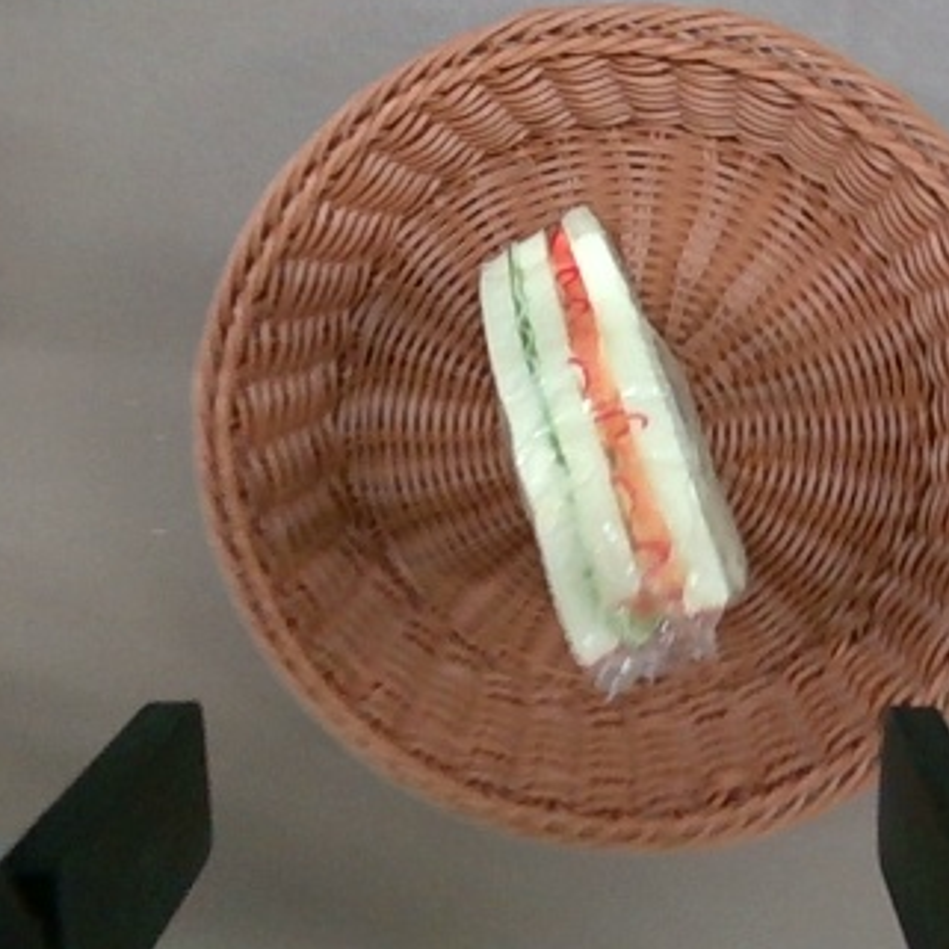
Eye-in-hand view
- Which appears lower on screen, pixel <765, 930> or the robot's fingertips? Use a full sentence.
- In the photo, pixel <765, 930> appears lower than the robot's fingertips.
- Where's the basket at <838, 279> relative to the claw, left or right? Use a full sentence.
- To line up with the basket at <838, 279>, the gripper must shift right.
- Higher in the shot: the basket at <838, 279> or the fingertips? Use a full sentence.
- The basket at <838, 279> is higher in the shot.
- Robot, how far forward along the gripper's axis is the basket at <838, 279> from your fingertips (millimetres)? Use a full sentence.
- The approach depth from the fingertips to the basket at <838, 279> is about 256 mm.
